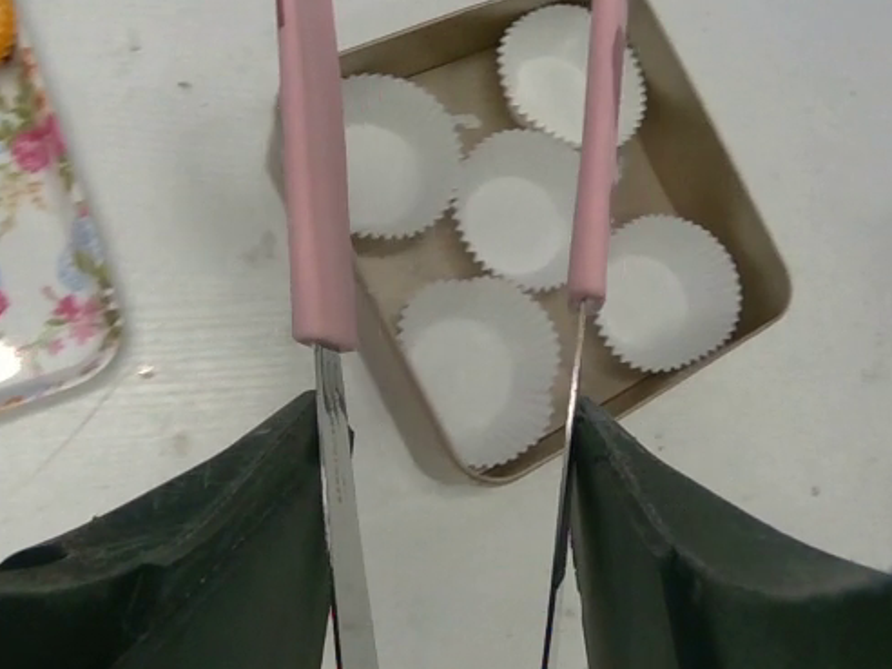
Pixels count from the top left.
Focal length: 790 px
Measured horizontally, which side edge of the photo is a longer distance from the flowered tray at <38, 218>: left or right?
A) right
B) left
A) right
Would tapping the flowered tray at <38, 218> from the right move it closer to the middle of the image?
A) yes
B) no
B) no
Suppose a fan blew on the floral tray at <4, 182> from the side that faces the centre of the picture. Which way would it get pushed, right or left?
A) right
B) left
B) left
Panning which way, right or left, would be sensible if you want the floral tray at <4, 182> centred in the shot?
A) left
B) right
A) left
